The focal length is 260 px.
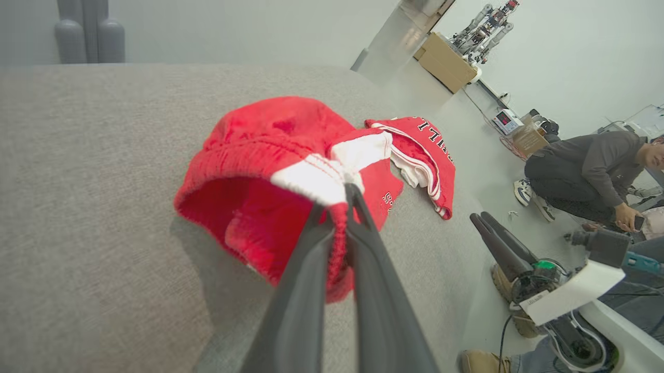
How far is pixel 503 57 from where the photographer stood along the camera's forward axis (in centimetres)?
295.1

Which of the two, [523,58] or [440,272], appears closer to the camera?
[440,272]

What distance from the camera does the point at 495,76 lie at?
10.107 ft

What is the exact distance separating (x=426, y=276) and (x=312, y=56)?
85.1 cm

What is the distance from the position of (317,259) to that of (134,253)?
0.526ft

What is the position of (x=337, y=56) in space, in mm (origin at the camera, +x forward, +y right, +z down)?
(1030, 19, -495)

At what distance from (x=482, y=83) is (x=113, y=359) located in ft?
12.805

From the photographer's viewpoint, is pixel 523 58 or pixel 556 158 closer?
pixel 556 158

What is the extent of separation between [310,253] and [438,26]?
3988 mm

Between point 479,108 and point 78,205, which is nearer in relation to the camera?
point 78,205

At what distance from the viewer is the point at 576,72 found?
2669mm

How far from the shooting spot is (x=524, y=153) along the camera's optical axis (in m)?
2.590

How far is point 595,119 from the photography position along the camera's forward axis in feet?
8.970

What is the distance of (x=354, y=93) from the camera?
50.7 cm

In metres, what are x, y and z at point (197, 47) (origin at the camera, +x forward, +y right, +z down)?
(0.598, -0.328, -0.313)

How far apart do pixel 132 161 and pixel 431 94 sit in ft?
7.518

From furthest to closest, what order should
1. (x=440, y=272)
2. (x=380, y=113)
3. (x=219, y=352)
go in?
(x=380, y=113) → (x=440, y=272) → (x=219, y=352)

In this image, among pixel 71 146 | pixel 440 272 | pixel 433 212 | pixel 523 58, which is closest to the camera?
pixel 71 146

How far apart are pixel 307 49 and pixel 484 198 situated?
132.1cm

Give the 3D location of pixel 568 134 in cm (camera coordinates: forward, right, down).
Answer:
(291.3, 281.2, -49.9)

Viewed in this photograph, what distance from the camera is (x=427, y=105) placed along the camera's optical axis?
192.4 cm

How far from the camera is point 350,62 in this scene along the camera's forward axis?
1.133 m

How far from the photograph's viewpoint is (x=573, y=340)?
0.219 meters
